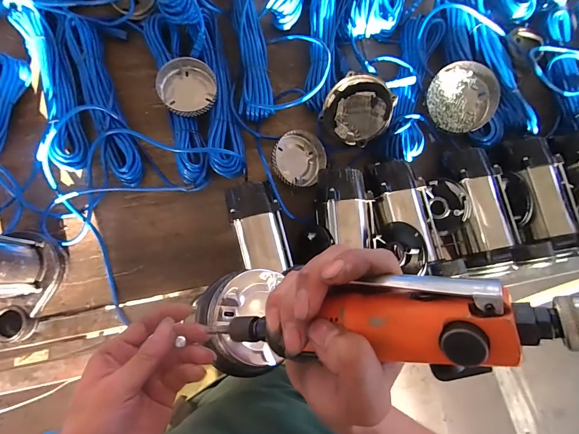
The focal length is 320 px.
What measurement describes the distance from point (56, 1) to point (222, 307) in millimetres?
735

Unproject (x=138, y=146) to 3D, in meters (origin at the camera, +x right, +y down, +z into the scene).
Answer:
(-0.290, -0.136, 0.623)

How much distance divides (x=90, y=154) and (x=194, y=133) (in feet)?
0.625

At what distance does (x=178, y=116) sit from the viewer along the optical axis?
62.1 cm

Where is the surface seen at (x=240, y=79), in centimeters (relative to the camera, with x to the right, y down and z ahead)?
(-9.8, -27.8, 65.4)

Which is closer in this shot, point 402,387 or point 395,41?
point 395,41

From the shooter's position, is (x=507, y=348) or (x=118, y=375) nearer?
(x=507, y=348)

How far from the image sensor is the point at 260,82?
25.03 inches

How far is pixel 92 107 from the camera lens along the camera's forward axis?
61.0cm

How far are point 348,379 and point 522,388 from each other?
1841 millimetres

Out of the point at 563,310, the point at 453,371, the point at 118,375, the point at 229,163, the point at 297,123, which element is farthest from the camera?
the point at 297,123

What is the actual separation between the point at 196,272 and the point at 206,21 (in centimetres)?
50.9

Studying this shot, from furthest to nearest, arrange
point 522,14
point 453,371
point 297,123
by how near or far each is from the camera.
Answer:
1. point 522,14
2. point 297,123
3. point 453,371

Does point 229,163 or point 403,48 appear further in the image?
point 403,48

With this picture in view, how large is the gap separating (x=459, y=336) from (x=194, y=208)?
1.819ft

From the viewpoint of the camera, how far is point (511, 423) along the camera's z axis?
4.834 ft

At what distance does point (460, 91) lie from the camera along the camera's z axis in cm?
66.2

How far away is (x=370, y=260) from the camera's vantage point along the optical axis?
17.3 centimetres

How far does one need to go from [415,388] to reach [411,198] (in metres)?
1.231

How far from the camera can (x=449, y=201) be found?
594mm

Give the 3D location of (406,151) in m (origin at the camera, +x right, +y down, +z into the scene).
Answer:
(0.229, -0.128, 0.627)

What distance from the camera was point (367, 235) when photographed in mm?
562

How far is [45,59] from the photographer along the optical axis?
2.063ft
